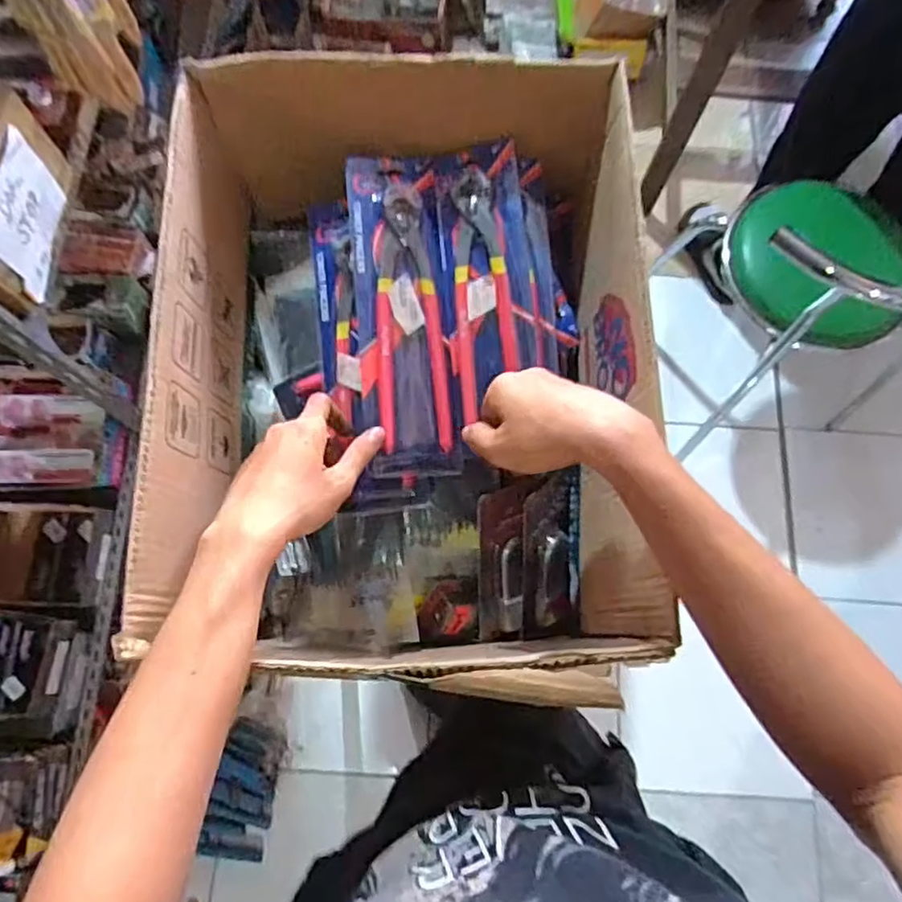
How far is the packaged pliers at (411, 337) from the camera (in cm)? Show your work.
Edge pixels: (380, 158), (417, 474)
True span across the view ≈ 26.6 cm
Span in the image = √((417 − 380)² + (474 − 158)²) = 318 px
Focal length ≈ 630 px
Distance = focal length × true span ÷ span in the image = 630 × 26.6 ÷ 318 = 52.7 cm
